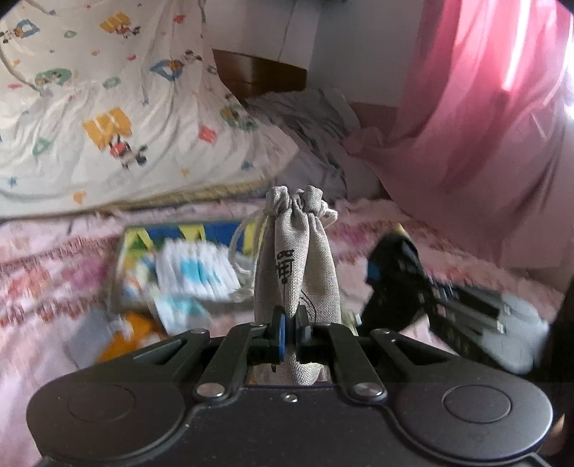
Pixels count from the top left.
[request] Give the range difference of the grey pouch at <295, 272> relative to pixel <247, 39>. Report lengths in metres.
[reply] about -1.009 m
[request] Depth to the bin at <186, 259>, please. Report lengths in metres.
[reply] about 0.400 m
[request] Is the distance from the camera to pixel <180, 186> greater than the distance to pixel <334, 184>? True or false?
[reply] false
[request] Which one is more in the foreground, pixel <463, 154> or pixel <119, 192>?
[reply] pixel <119, 192>
